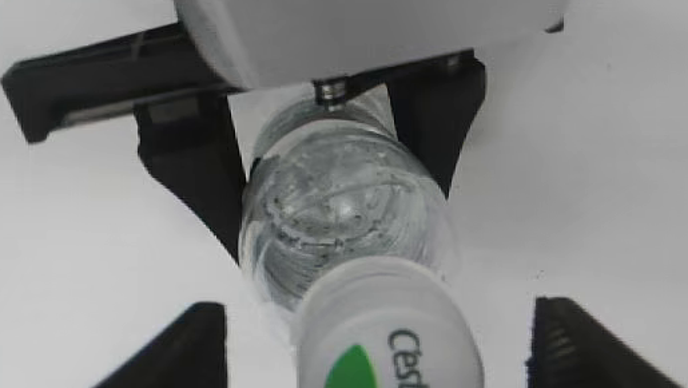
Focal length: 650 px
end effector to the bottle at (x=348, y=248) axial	3.1 centimeters.
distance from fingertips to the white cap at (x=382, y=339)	1.9 centimeters.
